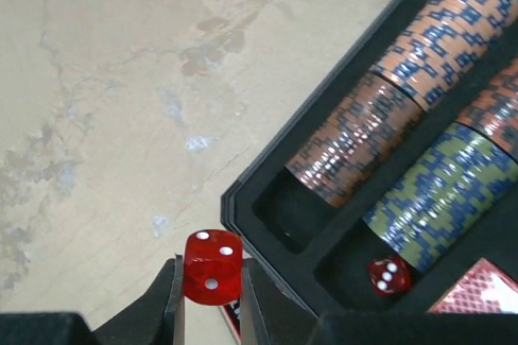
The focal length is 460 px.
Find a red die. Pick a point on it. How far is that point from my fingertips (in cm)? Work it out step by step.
Where the fingertips would meet: at (214, 263), depth ≈ 14.6 cm
Red die: at (211, 288), depth ≈ 13.3 cm
Ahead = object depth - fingertip depth = 13.3 - 14.6 = -1.3 cm
Right of the fingertips ≈ 0.0 cm
Down from the fingertips ≈ 0.4 cm
Distance = √(ahead² + right² + down²) = √((-1.3)² + 0.0² + 0.4²) = 1.4 cm
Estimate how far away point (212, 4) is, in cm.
37.5
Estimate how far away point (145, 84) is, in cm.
39.1
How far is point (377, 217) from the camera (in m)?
0.23
